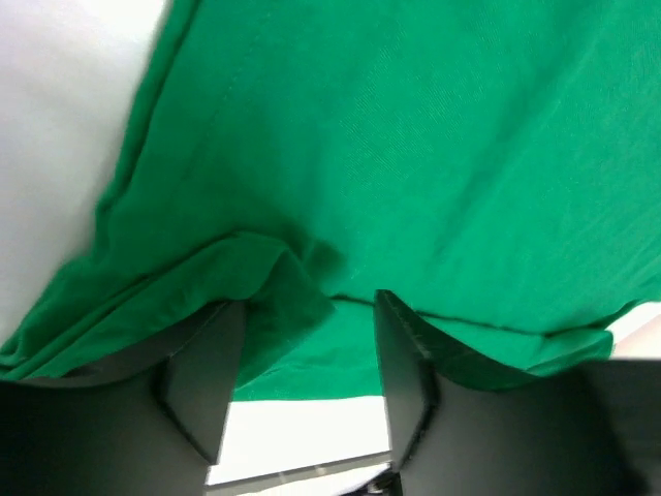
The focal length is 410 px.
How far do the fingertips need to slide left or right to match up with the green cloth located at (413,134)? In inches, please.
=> right 1.4 inches
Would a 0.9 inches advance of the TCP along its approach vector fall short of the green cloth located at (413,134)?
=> yes
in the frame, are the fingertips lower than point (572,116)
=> yes
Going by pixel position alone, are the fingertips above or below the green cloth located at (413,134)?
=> below
